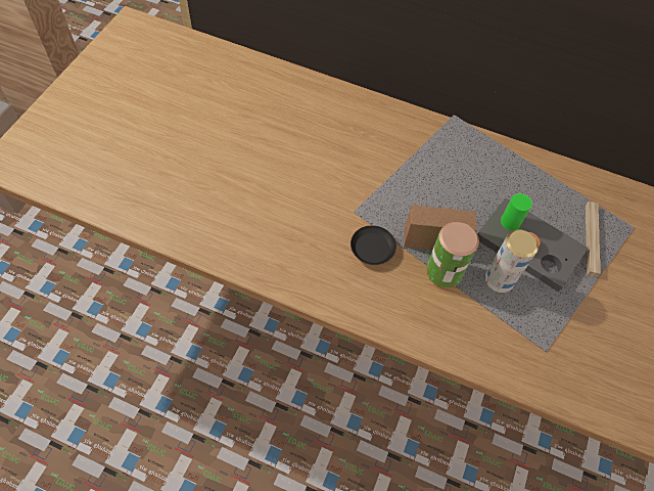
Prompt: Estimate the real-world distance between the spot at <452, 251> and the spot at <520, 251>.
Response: 10.8 cm

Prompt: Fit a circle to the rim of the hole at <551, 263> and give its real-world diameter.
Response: 3.9 cm

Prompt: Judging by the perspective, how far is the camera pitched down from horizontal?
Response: 59°

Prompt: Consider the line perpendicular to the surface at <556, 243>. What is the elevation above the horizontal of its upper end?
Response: 90°

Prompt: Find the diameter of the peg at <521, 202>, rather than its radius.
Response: 3.7 cm

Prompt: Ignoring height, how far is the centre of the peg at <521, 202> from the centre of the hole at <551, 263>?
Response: 10.7 cm

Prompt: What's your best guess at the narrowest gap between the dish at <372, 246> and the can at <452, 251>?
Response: 6.1 cm

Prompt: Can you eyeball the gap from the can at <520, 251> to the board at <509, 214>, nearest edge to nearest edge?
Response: 2.2 cm

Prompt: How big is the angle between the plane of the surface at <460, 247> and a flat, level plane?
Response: 2°

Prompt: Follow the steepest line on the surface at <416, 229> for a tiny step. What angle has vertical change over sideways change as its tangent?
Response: 89°

